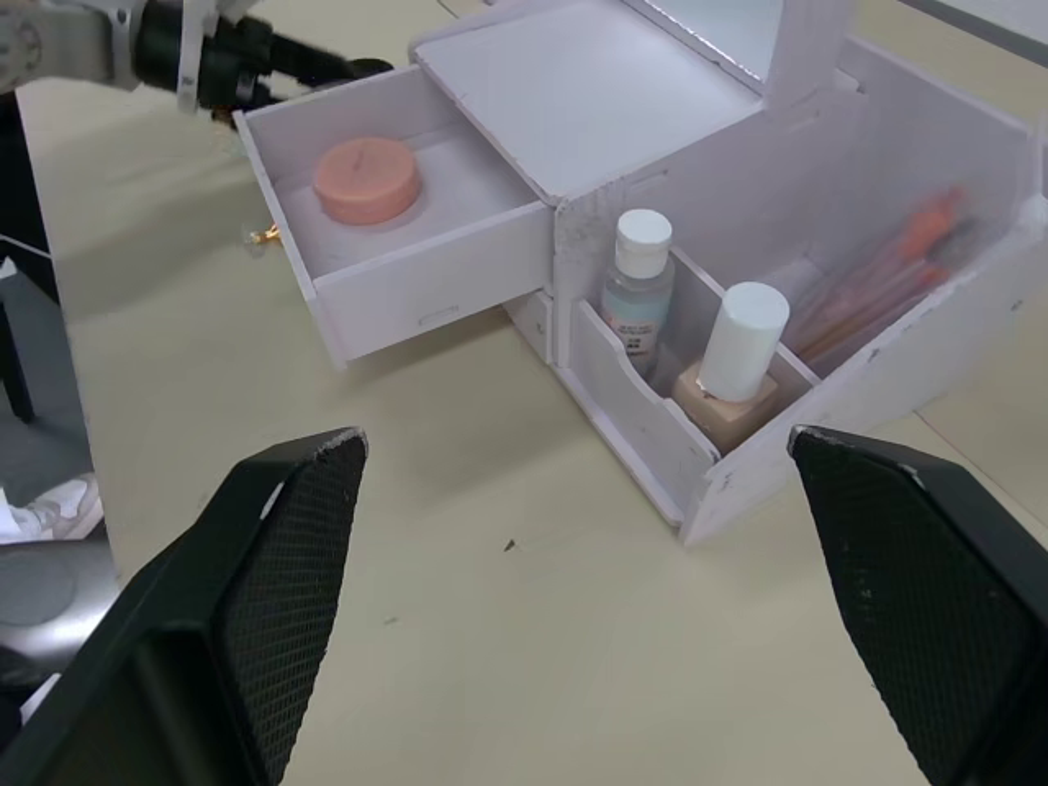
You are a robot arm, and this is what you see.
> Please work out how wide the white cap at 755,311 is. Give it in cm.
2.3 centimeters
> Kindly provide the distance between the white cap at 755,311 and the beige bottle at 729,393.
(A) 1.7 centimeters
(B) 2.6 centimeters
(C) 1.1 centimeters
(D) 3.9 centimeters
(D)
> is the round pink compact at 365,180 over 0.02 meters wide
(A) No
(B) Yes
(B)
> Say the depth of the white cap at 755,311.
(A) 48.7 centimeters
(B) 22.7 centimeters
(B)
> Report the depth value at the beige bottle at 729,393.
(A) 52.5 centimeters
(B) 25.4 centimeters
(B)
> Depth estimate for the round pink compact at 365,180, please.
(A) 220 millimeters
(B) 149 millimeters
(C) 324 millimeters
(C)
